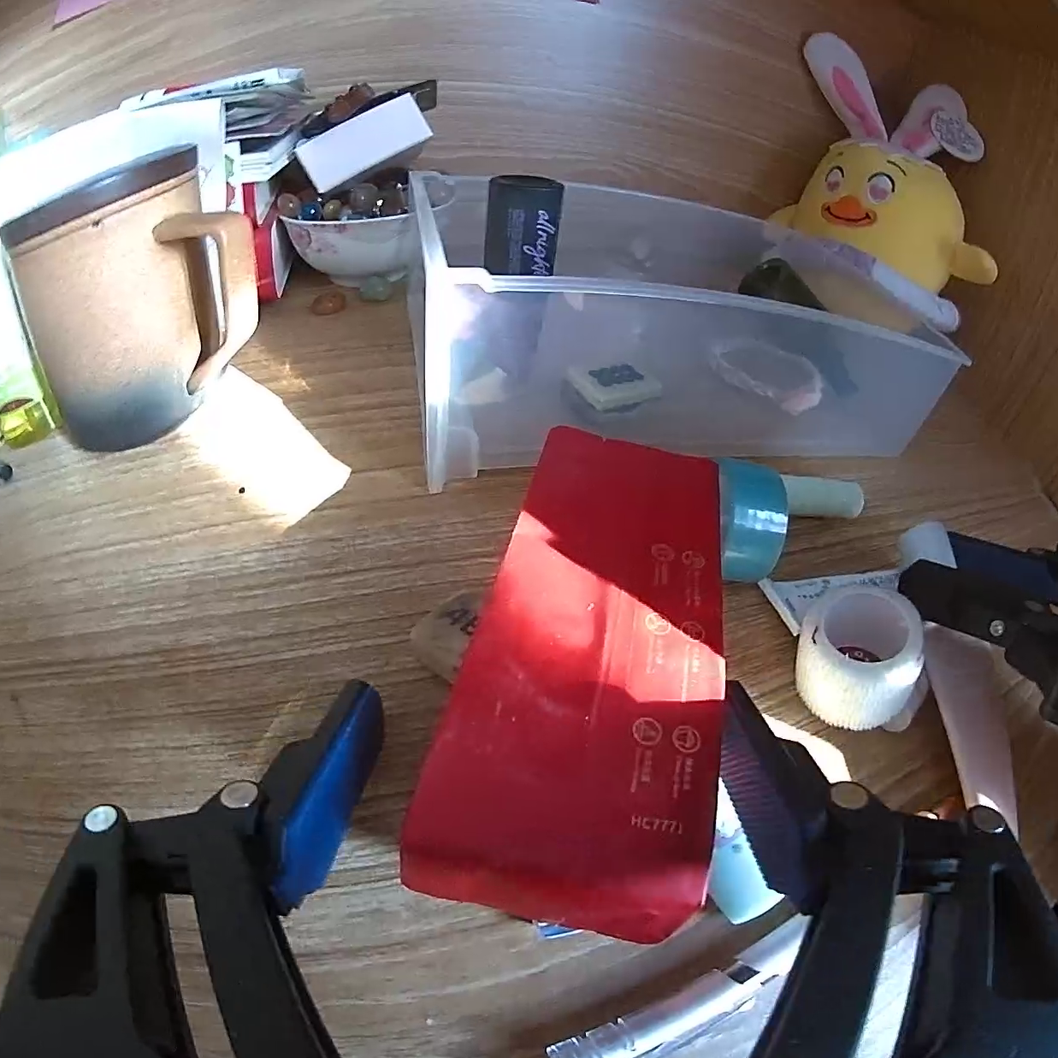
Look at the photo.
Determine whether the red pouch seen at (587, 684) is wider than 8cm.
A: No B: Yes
A: No
